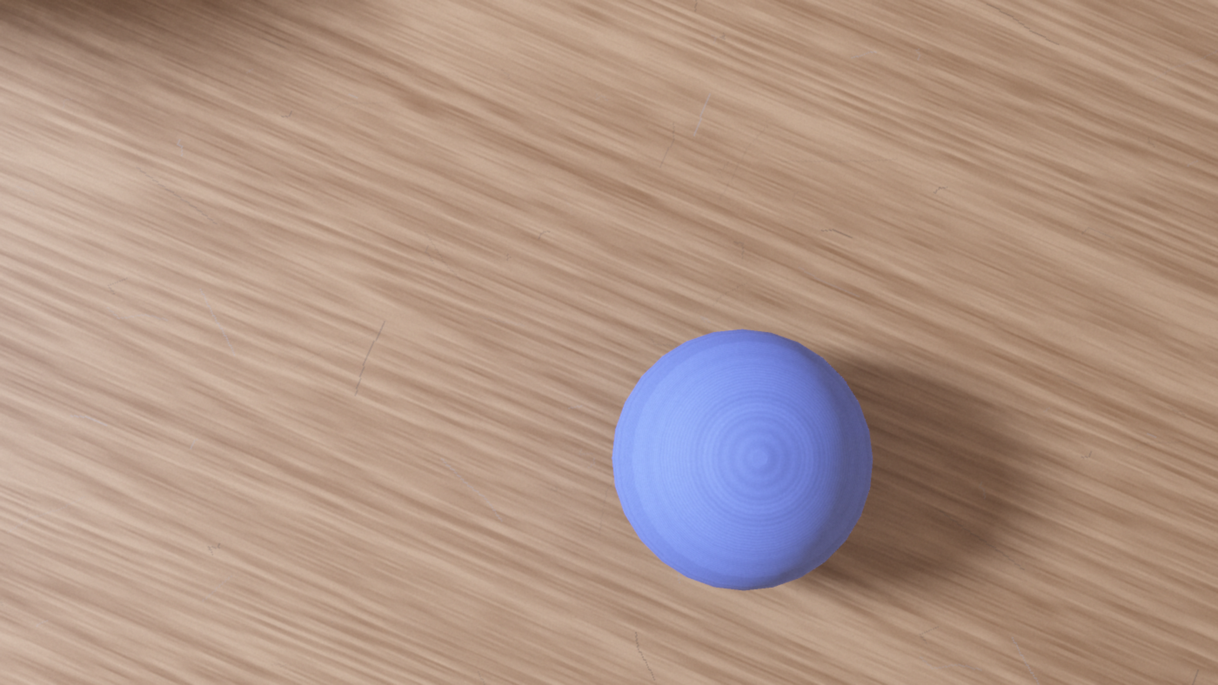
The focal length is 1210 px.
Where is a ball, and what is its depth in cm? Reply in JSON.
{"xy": [742, 460], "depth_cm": 20.6}
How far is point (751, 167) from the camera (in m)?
0.262
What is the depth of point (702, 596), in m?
0.253
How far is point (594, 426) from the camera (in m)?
0.256
